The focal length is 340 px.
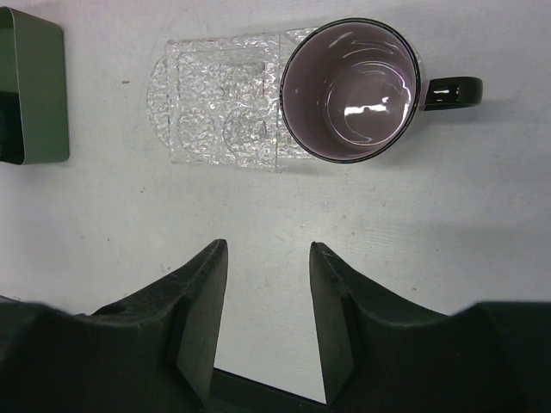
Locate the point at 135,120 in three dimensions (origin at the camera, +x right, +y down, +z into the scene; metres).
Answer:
(-0.166, -0.103, 0.405)

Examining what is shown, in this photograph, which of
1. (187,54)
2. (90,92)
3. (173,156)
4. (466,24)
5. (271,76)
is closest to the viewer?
(466,24)

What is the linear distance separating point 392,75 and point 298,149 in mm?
103

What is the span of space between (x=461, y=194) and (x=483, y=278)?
0.072 m

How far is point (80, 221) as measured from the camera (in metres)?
0.480

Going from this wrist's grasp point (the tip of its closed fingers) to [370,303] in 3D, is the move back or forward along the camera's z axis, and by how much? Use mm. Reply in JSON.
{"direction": "back", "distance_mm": 71}

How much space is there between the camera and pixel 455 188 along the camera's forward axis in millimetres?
274

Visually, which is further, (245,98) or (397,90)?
(245,98)

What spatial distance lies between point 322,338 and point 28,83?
0.465m

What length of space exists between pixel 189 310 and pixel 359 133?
0.243 metres

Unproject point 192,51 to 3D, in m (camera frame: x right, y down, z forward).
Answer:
(-0.086, -0.163, 0.356)

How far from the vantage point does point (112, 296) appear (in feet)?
1.570

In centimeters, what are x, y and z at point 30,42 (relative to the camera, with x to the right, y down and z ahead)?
(-28.9, -19.4, 39.8)

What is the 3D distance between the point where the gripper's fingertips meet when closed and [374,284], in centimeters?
6.4

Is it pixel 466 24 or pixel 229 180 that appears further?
pixel 229 180

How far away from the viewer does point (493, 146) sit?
0.258m

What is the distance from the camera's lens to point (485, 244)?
0.272 metres

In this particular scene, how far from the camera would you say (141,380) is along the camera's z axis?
5.9cm

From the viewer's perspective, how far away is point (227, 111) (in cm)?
35.0

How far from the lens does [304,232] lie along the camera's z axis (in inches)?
13.28

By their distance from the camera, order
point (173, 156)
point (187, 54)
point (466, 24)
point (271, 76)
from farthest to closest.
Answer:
point (173, 156)
point (187, 54)
point (271, 76)
point (466, 24)

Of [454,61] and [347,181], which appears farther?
[347,181]

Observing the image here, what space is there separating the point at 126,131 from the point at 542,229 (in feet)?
1.412

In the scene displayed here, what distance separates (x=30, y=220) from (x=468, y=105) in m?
0.607

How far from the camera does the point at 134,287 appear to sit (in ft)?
1.494

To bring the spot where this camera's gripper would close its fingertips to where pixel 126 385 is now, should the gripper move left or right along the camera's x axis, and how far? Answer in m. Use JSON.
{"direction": "left", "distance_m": 0.021}

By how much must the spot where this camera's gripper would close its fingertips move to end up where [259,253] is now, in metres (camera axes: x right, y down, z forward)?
(-0.012, 0.033, 0.214)
